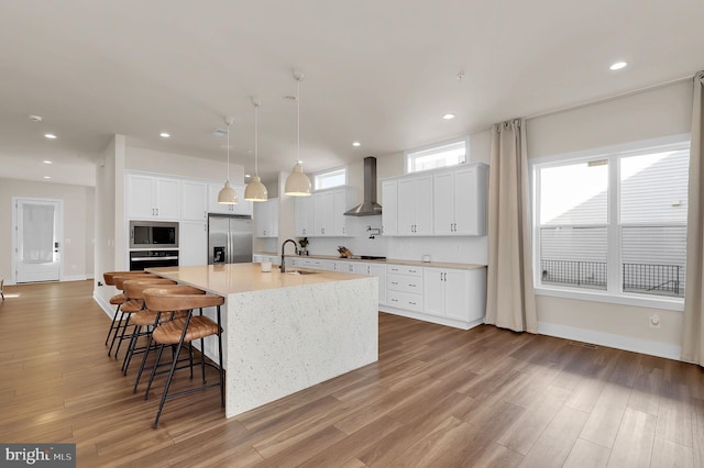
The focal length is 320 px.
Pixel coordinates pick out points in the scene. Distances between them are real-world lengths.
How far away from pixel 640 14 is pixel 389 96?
7.02 ft

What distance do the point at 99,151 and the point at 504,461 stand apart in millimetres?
7449

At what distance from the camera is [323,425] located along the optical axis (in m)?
2.22

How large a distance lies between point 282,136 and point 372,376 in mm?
3806

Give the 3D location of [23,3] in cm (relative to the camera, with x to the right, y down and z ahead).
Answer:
(-224, -157, 221)

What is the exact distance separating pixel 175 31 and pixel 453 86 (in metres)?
2.63

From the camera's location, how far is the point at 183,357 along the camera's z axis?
3492 millimetres

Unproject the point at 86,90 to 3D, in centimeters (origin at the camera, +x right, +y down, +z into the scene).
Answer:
(-286, -154, 349)

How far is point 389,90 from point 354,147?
2.30 meters

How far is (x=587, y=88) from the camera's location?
3.52 meters

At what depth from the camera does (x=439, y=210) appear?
5195 millimetres

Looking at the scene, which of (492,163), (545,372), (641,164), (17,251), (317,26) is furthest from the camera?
(17,251)

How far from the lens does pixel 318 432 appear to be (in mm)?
2143

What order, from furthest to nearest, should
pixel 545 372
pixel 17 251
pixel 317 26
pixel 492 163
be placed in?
pixel 17 251, pixel 492 163, pixel 545 372, pixel 317 26

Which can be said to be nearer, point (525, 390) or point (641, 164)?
point (525, 390)

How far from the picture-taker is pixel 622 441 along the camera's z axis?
2.06 m

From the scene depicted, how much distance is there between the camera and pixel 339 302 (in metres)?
3.03

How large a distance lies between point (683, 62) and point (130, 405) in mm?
5595

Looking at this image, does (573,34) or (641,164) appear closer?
(573,34)

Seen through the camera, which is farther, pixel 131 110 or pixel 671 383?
pixel 131 110

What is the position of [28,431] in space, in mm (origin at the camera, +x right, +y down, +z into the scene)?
(-2101, 1281, 2105)

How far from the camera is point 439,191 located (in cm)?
519

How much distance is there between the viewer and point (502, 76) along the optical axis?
3.25 meters
